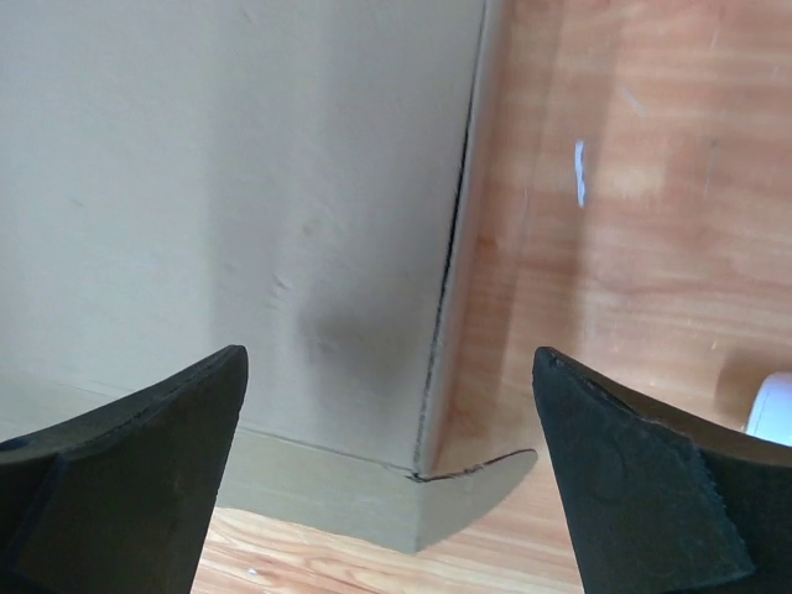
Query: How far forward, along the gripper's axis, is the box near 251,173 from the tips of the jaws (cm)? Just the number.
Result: 6.3
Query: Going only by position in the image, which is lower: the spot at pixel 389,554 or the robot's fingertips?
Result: the spot at pixel 389,554
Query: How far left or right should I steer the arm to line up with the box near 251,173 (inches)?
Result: left 1.7
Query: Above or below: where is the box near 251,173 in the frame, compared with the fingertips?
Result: above
